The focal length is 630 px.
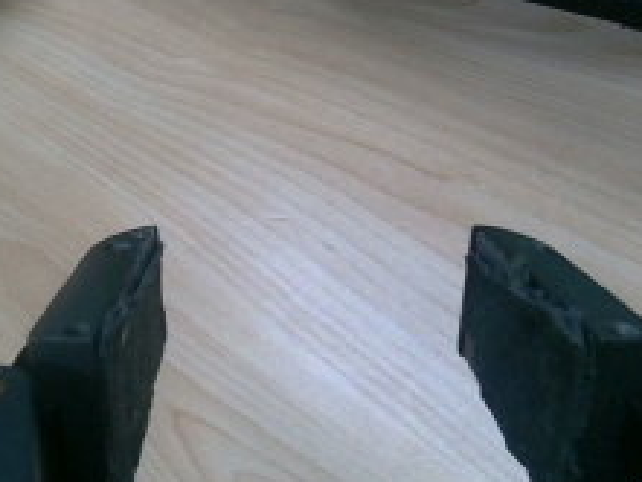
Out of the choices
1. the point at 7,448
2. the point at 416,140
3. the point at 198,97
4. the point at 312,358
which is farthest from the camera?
the point at 198,97

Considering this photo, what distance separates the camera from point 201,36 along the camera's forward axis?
326mm

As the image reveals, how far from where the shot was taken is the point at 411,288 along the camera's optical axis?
0.718ft

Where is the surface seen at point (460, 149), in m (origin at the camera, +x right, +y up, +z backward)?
(0.053, 0.035, -0.248)

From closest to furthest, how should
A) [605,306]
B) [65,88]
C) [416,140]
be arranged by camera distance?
1. [605,306]
2. [416,140]
3. [65,88]

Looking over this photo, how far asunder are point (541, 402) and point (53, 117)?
29.8 centimetres

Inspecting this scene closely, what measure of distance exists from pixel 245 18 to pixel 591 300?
285 mm

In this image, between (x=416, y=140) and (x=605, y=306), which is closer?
(x=605, y=306)

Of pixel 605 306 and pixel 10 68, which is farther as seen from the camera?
pixel 10 68

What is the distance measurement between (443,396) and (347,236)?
6.9 centimetres

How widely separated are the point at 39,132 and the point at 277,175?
0.457 ft

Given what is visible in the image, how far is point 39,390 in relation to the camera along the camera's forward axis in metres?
0.07

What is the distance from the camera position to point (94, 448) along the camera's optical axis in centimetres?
6.9

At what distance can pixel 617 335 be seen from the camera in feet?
0.23

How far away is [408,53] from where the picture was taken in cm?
28.4

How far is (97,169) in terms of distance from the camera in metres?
0.28

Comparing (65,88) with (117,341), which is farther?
(65,88)

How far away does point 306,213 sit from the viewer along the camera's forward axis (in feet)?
0.81

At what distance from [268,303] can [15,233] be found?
131 millimetres

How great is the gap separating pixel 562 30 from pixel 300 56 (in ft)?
0.37

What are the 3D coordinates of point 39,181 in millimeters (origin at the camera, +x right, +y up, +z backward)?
(-135, 28, -290)

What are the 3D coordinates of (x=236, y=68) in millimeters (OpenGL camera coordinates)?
(-41, 84, -304)

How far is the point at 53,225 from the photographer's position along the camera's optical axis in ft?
0.89
